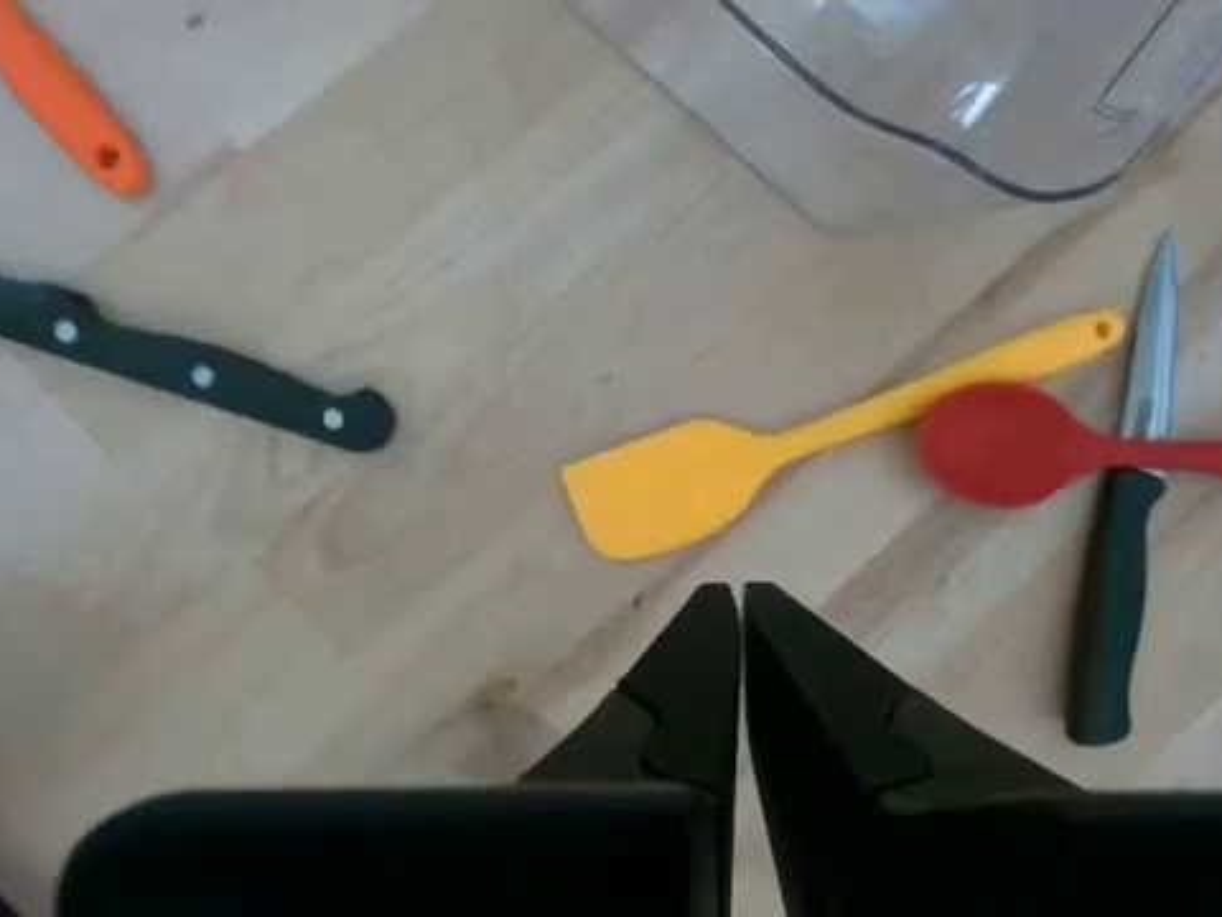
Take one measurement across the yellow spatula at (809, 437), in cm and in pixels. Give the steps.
Actual size ≈ 20.5 cm
Opposite edges: (580, 522), (1124, 321)
Apparent size = √((1124 - 580)² + (522 - 321)²) = 580 px
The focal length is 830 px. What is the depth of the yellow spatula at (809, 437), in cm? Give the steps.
Depth = focal length · actual size / apparent size = 830 · 20.5 / 580 = 29.3 cm
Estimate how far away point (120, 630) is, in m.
0.26
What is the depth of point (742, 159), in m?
0.27
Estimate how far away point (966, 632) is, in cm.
29.7
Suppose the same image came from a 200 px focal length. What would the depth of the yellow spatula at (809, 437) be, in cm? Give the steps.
Depth = focal length · actual size / apparent size = 200 · 20.5 / 580 = 7.1 cm
